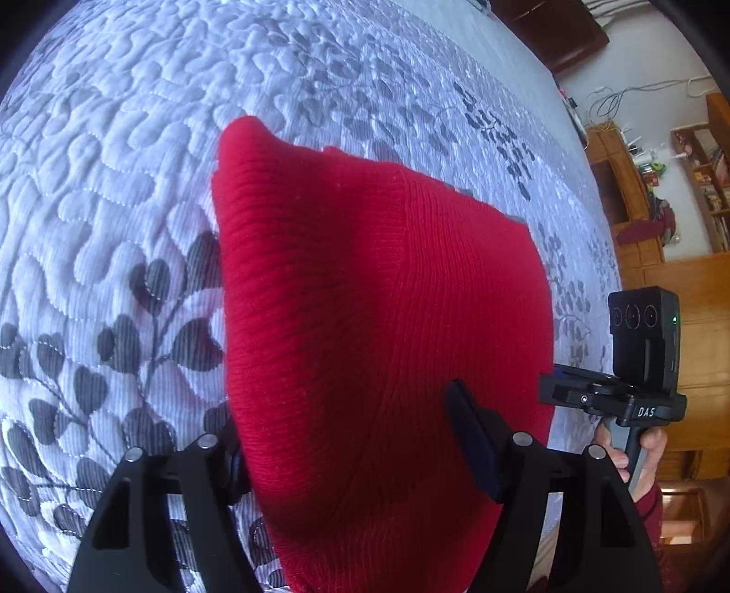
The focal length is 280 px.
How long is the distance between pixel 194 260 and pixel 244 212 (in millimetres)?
35

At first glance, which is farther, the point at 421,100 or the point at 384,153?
the point at 421,100

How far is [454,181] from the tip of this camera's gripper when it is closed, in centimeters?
18.7

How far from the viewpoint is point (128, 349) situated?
74mm

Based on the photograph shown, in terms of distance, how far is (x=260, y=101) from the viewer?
119 mm

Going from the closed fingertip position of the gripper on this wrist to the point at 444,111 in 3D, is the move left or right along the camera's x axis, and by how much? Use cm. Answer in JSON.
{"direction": "right", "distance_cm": 8.6}

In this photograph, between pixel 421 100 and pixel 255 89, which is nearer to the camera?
pixel 255 89

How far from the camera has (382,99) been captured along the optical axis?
0.181m

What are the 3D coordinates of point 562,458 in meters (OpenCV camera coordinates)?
(0.063, 0.047, 0.063)

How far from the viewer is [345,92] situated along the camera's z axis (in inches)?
6.26

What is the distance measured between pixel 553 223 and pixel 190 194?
44.3 centimetres

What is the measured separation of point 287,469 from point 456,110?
35.8cm

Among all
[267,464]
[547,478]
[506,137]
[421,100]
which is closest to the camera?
[547,478]

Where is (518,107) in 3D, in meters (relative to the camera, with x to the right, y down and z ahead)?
(0.300, -0.396, 0.375)

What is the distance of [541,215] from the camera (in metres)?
0.320

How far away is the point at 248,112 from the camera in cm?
11.4

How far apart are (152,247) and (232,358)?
0.190 ft

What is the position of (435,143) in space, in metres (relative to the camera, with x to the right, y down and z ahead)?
(0.062, -0.148, 0.211)

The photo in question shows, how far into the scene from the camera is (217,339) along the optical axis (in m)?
0.098

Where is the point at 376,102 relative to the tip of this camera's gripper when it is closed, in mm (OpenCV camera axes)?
(10, -198, 45)

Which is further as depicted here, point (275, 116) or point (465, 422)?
point (275, 116)

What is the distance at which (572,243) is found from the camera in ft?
1.198

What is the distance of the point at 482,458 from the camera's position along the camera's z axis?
77mm

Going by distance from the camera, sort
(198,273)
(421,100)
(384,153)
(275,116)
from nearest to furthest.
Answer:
(198,273) < (275,116) < (384,153) < (421,100)

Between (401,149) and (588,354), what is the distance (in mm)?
410

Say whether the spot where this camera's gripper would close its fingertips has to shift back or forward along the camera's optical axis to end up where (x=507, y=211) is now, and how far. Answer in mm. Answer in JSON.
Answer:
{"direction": "forward", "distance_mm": 130}

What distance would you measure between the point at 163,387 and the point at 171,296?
0.113ft
